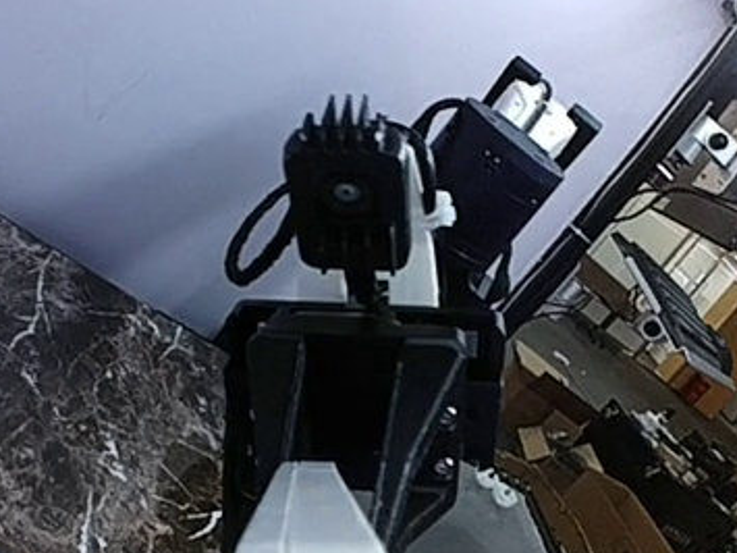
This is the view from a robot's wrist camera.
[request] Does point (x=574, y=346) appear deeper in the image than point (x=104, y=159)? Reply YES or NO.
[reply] YES
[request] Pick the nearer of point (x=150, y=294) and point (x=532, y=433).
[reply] point (x=150, y=294)
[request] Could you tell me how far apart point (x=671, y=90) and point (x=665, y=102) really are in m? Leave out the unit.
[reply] 0.018
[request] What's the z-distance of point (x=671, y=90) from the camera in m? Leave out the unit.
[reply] 0.828
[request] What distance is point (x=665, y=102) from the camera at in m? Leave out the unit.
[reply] 0.835
